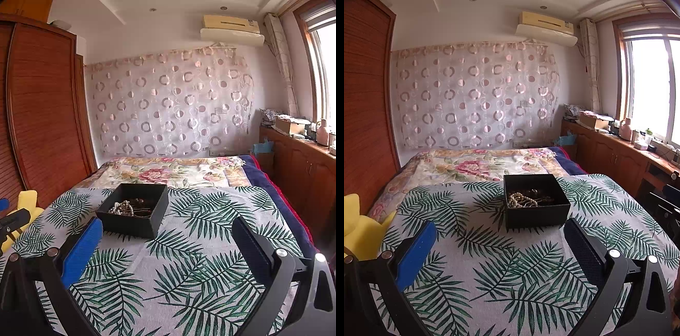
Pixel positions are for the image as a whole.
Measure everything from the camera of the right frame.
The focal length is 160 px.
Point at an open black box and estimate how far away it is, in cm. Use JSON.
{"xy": [537, 214], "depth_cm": 29.7}
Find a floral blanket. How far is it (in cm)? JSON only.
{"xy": [480, 165], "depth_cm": 128.3}
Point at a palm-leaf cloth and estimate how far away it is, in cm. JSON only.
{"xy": [501, 271], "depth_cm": 22.8}
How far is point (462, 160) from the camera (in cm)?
137.0
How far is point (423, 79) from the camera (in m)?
1.637
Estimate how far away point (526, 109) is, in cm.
206.0
